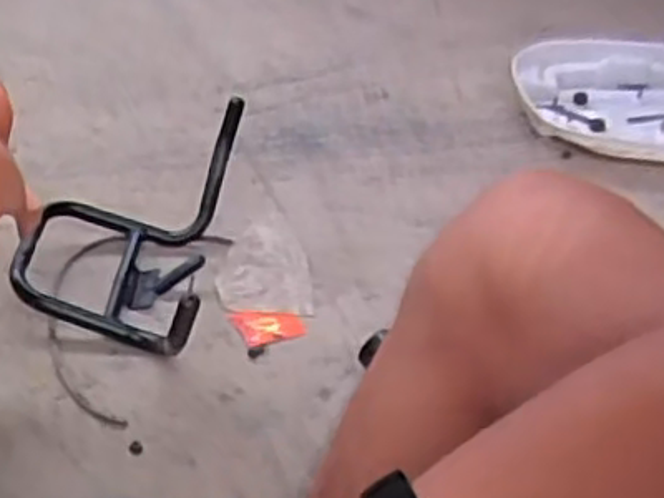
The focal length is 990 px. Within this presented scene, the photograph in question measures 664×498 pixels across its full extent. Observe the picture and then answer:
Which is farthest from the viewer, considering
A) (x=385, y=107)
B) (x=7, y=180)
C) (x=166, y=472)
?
(x=385, y=107)

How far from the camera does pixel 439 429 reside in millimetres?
539

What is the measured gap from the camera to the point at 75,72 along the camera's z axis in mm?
1408

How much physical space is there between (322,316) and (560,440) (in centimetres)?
69.7

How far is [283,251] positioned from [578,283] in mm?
690

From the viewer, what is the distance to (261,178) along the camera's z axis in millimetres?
1264

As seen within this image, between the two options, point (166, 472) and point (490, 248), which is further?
point (166, 472)

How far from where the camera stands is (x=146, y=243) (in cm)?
111.5

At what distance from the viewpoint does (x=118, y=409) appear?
92.8 cm

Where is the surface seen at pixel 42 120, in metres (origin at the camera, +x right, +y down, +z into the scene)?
(-0.393, -0.176, 1.302)

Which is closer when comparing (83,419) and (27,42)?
(83,419)

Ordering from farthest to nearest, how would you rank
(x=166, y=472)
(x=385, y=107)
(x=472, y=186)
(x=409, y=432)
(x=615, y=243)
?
1. (x=385, y=107)
2. (x=472, y=186)
3. (x=166, y=472)
4. (x=409, y=432)
5. (x=615, y=243)

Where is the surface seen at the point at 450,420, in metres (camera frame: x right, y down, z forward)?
(0.059, 0.089, 0.532)

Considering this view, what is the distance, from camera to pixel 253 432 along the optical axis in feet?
3.050

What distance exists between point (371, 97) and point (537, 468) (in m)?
1.116

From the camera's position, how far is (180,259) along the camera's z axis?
1105 millimetres

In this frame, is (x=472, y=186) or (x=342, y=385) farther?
(x=472, y=186)

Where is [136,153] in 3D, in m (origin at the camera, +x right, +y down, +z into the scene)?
(-0.253, -0.124, 1.260)

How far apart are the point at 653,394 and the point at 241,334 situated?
678mm

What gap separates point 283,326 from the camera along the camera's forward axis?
105.4 centimetres

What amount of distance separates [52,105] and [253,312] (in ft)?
1.616

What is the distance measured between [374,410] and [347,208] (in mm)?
646

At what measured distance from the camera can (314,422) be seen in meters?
0.956
